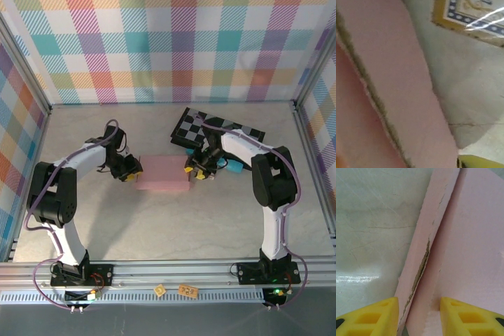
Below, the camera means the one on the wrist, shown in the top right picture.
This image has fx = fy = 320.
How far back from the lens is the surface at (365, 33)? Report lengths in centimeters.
approx. 8.8 cm

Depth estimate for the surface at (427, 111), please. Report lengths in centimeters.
approx. 11.9 cm

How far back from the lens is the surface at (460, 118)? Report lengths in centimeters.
approx. 13.4 cm

